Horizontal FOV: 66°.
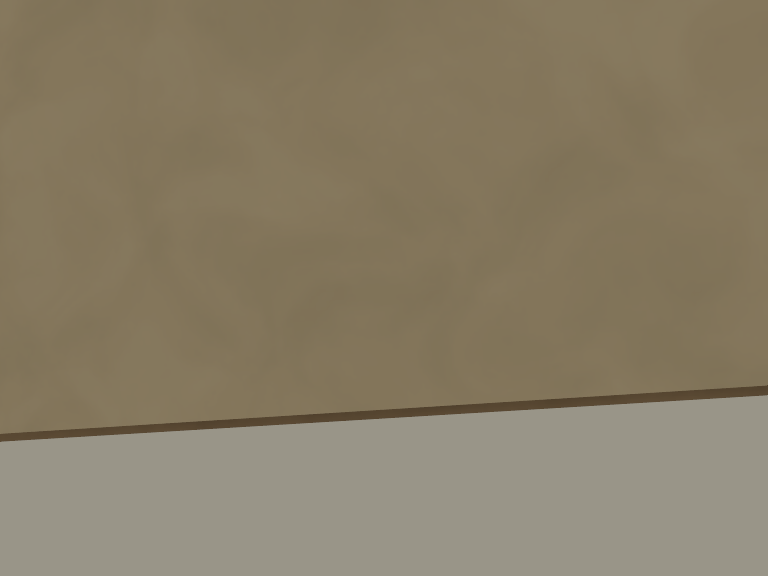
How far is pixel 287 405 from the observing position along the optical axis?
143.2 cm

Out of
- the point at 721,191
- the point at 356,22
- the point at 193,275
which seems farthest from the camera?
the point at 193,275

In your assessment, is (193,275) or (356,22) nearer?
(356,22)

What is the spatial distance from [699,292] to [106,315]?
4.568 ft

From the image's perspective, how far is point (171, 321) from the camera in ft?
4.802

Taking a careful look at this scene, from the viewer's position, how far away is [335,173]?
1.370 meters

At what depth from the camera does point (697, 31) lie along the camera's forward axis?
4.027ft

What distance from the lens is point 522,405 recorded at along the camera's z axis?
4.732 feet

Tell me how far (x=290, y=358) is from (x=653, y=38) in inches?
41.96

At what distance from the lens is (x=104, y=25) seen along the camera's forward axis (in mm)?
1433

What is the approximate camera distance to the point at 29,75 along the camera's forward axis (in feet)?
4.836

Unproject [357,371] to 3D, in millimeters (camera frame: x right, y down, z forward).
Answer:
(-63, 197, 1398)

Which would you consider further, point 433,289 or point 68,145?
point 68,145

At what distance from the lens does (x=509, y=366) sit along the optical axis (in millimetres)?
1341

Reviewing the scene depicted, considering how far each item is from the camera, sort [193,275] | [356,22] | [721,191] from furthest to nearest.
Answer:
[193,275], [356,22], [721,191]

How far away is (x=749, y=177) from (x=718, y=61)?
24.9cm

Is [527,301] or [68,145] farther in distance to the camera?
[68,145]

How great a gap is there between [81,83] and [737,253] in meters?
1.562

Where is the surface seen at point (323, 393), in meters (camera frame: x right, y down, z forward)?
(-0.145, 0.252, 1.415)

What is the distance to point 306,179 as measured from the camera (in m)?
1.382

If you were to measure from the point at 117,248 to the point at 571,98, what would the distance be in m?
1.128

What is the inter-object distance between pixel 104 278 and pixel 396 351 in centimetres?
75.7

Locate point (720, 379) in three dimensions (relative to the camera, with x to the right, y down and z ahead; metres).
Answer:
(0.723, 0.197, 1.272)
